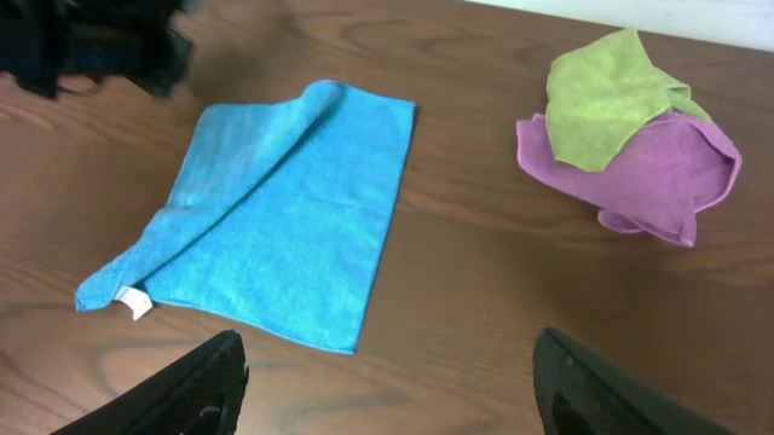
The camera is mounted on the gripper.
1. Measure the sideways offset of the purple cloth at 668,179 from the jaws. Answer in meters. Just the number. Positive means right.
0.273
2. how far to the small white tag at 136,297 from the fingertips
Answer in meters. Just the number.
0.378
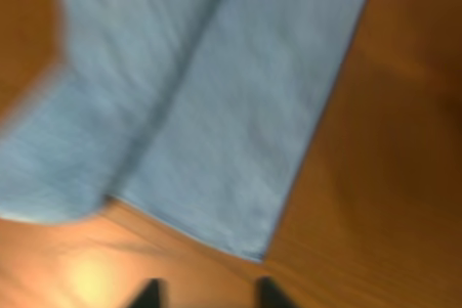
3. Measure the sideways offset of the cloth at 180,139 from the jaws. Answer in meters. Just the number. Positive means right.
-0.019
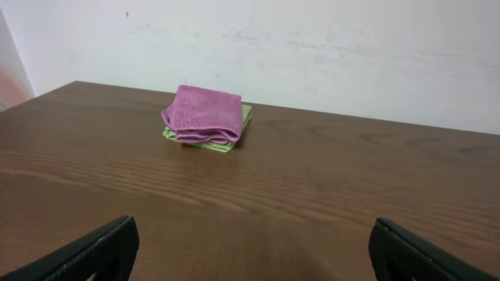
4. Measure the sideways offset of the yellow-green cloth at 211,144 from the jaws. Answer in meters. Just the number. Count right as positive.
-0.071
